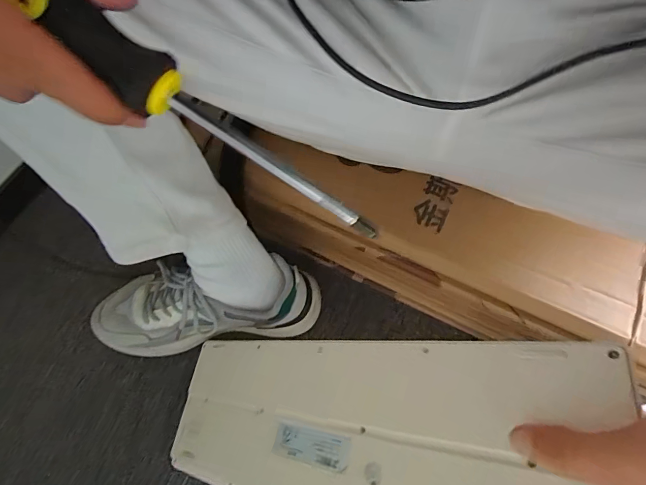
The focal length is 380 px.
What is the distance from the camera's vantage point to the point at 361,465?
0.270 metres

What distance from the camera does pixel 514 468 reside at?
0.221 m

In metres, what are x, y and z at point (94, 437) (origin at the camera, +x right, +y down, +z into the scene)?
(-0.268, 0.228, 0.427)

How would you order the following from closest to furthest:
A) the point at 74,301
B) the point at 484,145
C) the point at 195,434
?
the point at 484,145, the point at 195,434, the point at 74,301

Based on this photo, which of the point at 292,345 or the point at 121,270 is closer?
the point at 292,345

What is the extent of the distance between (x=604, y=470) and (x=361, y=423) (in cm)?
15.3

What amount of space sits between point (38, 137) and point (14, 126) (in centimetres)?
2.0

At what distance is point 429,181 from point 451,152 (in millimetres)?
118

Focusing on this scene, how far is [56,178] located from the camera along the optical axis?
1.104 feet

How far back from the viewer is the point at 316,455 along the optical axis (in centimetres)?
29.6

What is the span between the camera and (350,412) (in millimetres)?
297

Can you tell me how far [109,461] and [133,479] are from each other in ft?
0.113

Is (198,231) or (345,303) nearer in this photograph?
(198,231)

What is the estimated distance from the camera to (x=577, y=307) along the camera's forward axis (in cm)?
39.3

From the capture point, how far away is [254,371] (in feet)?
1.281

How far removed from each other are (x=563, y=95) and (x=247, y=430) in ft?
1.208

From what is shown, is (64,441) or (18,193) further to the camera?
(18,193)

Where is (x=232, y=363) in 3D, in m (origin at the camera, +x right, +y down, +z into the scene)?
(-0.102, 0.136, 0.422)

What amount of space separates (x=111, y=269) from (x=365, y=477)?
45.1 cm

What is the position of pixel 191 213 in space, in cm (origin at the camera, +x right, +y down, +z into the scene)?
(-12.2, -2.7, 34.5)

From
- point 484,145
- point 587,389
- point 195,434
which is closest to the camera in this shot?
point 587,389

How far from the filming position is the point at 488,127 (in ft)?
0.970

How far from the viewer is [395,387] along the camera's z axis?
0.933 feet
